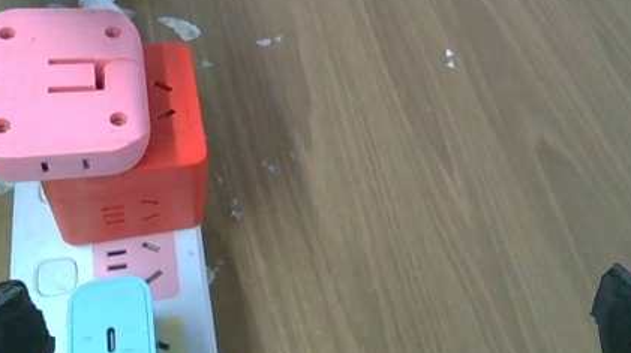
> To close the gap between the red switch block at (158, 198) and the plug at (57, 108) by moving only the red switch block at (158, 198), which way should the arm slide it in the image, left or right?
left
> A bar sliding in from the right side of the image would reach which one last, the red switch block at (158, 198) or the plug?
the plug
